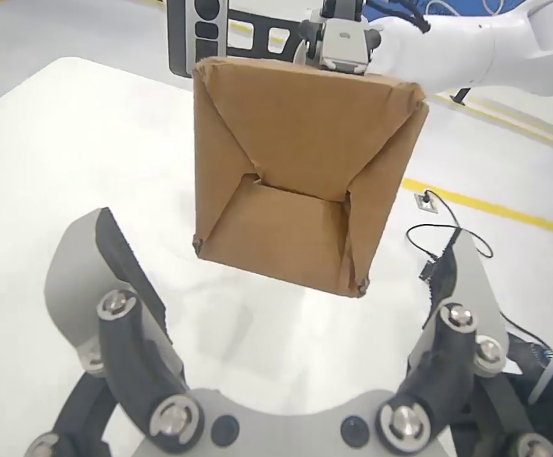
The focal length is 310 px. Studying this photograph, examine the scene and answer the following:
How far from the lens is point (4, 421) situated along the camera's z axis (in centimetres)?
20.9

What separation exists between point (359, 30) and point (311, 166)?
0.085 meters

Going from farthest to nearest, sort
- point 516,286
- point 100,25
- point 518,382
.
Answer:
1. point 100,25
2. point 516,286
3. point 518,382

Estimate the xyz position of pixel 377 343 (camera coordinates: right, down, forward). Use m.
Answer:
(0.111, 0.127, 0.333)

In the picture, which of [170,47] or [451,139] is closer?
[170,47]

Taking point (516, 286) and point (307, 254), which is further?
point (516, 286)

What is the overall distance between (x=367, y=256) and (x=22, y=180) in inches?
15.18

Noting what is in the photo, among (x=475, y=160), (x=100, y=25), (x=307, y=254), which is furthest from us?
(x=475, y=160)

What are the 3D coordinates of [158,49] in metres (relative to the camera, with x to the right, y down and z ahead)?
(-0.754, -1.140, 1.905)

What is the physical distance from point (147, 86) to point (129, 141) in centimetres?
15.5

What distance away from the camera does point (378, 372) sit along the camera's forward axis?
1.027ft

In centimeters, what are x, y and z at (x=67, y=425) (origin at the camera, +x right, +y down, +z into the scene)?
(-4.8, 4.5, 7.1)

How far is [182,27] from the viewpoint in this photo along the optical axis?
0.194 meters

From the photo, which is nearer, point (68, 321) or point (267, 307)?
point (68, 321)

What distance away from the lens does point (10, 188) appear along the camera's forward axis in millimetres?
323

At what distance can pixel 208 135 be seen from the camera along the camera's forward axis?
108 mm

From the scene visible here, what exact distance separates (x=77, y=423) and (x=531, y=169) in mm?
3057

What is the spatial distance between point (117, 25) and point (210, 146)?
8.217ft

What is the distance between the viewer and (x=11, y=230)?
0.296 m

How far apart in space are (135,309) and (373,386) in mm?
293

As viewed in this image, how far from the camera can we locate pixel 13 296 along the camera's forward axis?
10.27 inches

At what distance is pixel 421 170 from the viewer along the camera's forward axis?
1.836 m

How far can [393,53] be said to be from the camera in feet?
0.868
